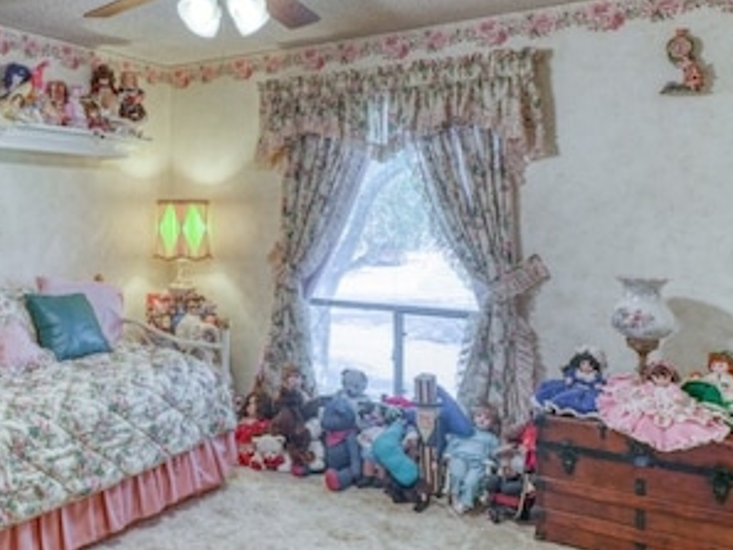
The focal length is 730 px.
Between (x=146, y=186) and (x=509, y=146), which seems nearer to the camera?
(x=509, y=146)

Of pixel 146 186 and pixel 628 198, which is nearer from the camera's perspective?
pixel 628 198

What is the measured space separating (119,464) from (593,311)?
8.13 ft

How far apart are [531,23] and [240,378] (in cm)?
277

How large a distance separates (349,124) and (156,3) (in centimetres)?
141

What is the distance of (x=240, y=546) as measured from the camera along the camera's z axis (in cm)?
330

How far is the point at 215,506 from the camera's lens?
3.73 meters

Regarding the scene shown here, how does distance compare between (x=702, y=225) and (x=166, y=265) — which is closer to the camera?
(x=702, y=225)

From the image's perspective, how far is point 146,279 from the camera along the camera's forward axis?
4944 millimetres

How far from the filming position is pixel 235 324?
4.90 m

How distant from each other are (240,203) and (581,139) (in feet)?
6.77

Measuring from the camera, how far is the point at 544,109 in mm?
4096

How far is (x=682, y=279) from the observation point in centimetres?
395

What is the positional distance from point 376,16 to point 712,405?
238cm

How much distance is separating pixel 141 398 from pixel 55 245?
1375mm

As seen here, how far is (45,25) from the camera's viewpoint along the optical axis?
3.80m

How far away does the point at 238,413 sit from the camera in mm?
4805

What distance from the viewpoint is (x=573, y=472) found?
3.64 meters

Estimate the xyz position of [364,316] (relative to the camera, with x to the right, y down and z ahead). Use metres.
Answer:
(-0.05, 0.25, 4.64)

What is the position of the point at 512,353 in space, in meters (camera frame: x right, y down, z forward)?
(0.71, 0.40, 4.17)

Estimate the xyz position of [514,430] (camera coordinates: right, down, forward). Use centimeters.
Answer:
(71, 79, 416)
